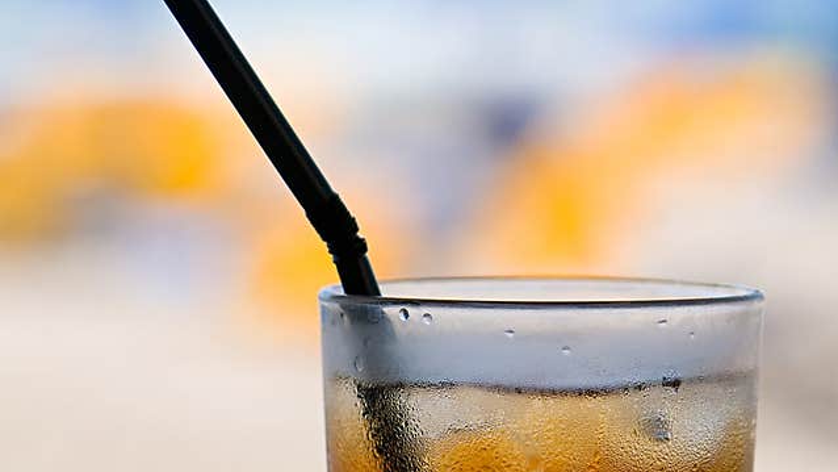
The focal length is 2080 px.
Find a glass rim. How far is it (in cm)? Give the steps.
Pixel: (558, 284)
Edge pixels: (318, 296), (759, 292)
Span in pixels = sqrt((759 - 318)**2 + (296 - 292)**2) = 441 px
True span ~ 8.5 cm
Depth = focal length * true span / span in pixels = 2080 * 8.5 / 441 = 40.1 cm
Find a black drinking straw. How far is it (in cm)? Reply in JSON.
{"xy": [355, 279], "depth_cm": 37.4}
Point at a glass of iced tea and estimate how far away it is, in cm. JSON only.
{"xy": [541, 468], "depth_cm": 35.7}
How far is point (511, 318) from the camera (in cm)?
35.2
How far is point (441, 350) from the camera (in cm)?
35.6
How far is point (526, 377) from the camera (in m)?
0.354
